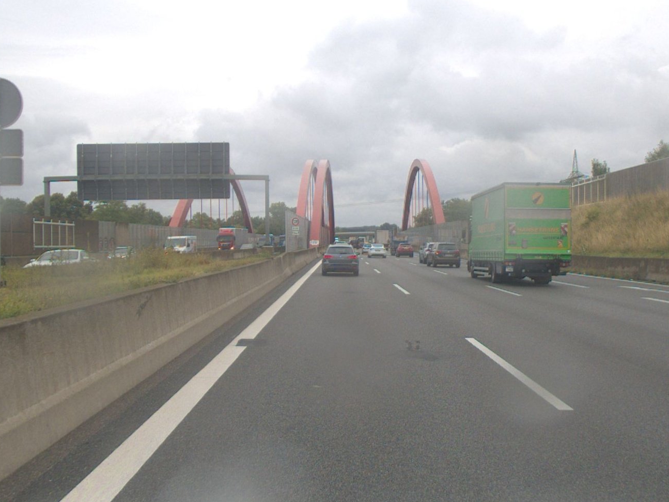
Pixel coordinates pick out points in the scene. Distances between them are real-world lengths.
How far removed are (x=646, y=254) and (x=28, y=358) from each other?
145ft

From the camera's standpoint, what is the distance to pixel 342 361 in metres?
11.0

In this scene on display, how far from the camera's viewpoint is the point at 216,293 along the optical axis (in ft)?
50.0

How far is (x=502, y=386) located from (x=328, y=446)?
329 cm

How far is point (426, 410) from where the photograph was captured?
7.80 metres

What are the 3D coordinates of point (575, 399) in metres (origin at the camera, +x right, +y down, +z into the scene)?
(2.44, 1.43, 8.38)

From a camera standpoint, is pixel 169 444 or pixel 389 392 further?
pixel 389 392

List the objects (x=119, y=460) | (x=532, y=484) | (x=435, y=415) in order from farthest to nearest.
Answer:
(x=435, y=415)
(x=119, y=460)
(x=532, y=484)

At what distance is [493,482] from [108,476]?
2.52 metres

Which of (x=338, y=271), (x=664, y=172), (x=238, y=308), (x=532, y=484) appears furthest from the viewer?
(x=664, y=172)

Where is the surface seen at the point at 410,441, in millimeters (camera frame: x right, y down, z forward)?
(602, 1418, 6542)

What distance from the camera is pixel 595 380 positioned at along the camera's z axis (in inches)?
377

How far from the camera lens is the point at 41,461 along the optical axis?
19.2 ft

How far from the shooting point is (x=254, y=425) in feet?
23.0

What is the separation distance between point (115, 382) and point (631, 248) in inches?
1774

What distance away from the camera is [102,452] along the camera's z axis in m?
6.18

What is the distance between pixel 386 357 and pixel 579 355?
9.00ft

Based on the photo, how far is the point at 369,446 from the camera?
21.0ft

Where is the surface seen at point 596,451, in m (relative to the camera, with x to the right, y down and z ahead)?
(1.96, 1.43, 6.21)

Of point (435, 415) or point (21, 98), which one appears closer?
point (435, 415)

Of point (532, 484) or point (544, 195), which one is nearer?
point (532, 484)

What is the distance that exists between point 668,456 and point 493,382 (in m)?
3.30

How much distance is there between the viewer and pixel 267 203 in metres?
76.5
